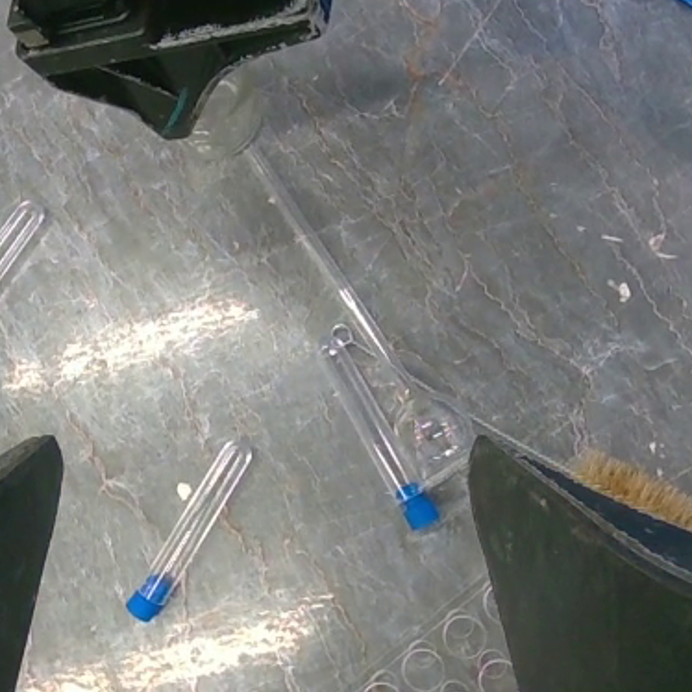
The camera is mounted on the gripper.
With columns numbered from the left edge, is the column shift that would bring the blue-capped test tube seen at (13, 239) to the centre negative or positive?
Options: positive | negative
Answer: positive
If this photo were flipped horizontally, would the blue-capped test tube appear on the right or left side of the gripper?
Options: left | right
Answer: right
